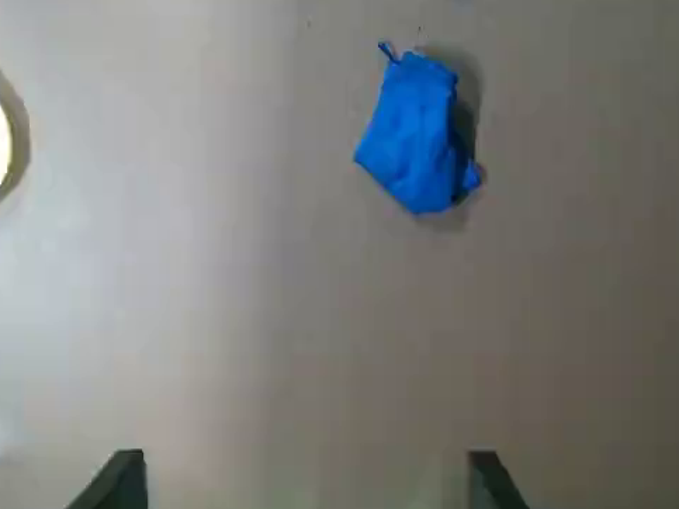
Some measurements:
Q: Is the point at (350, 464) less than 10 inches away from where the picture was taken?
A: No.
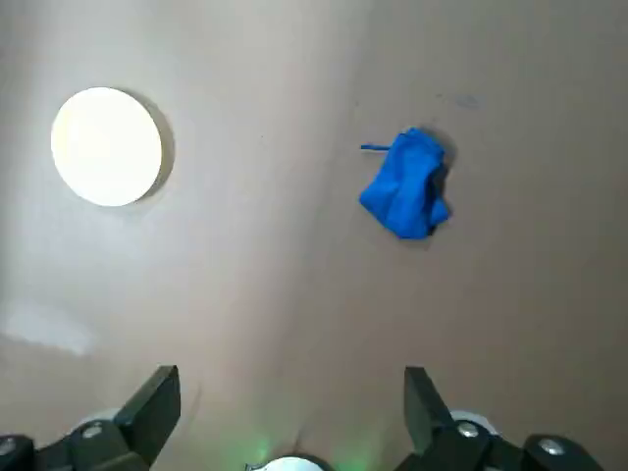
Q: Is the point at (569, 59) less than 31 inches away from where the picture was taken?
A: Yes.
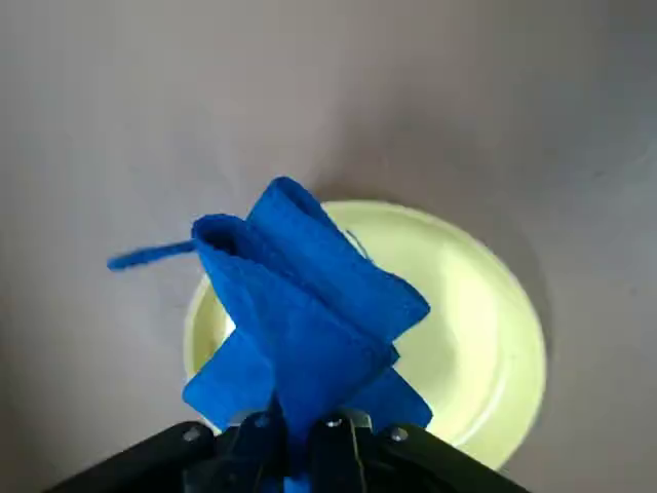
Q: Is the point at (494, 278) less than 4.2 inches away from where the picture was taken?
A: No.
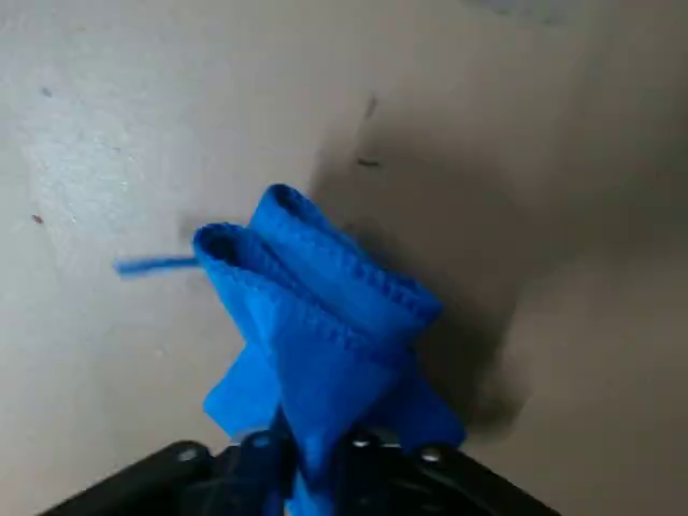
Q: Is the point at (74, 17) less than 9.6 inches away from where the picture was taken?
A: Yes.
